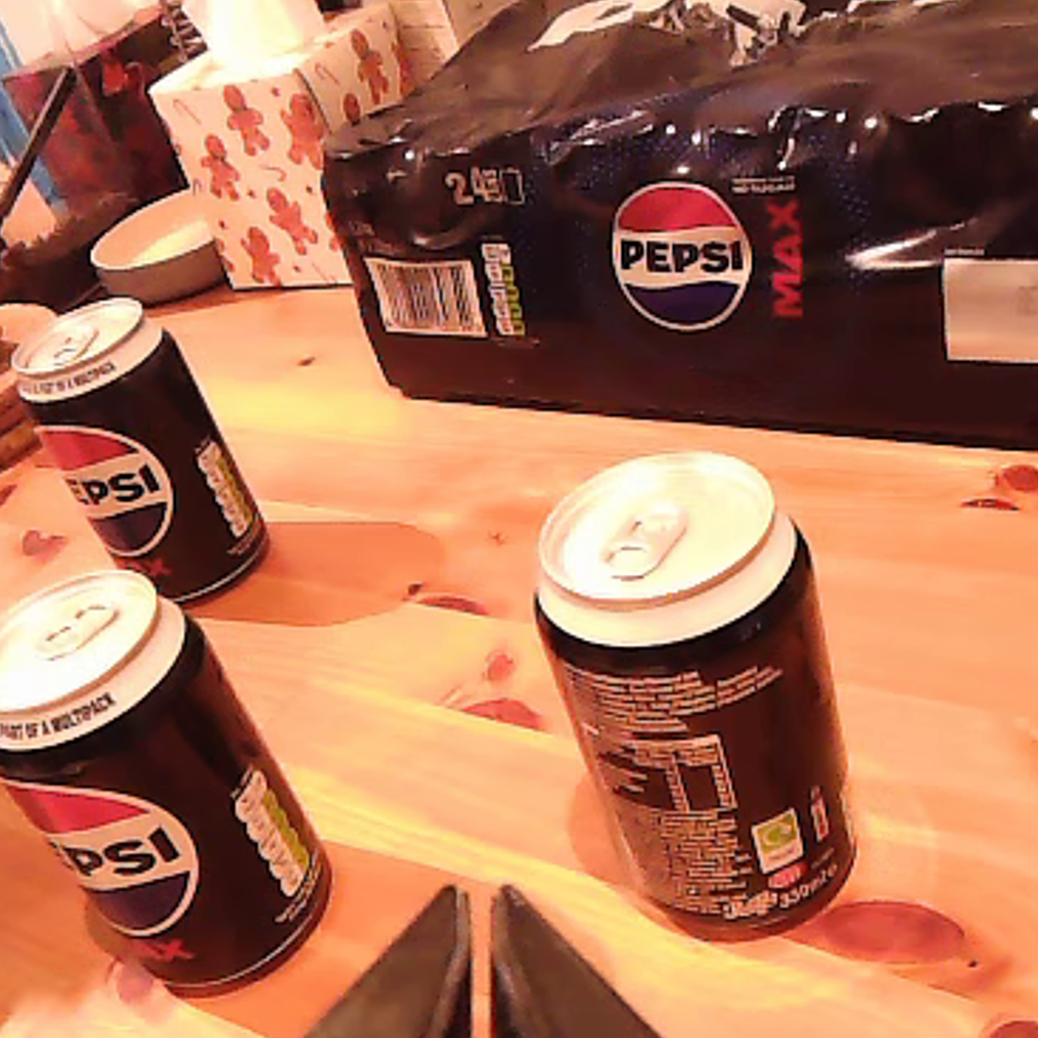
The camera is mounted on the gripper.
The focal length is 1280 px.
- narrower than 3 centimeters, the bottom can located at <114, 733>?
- No
